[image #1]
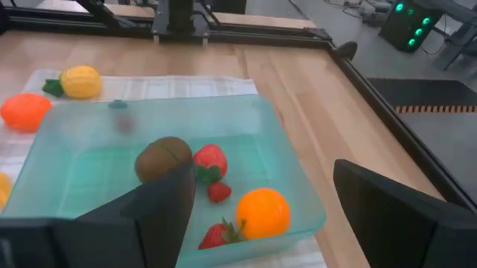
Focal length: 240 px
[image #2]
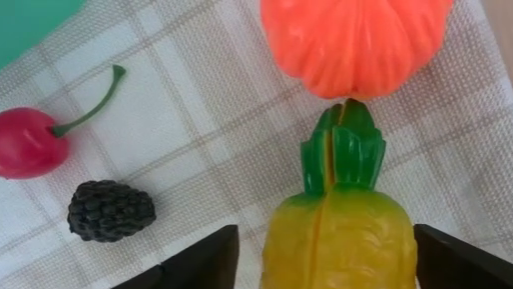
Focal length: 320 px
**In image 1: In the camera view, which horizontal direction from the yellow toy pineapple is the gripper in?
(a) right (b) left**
a

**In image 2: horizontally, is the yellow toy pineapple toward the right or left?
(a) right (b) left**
a

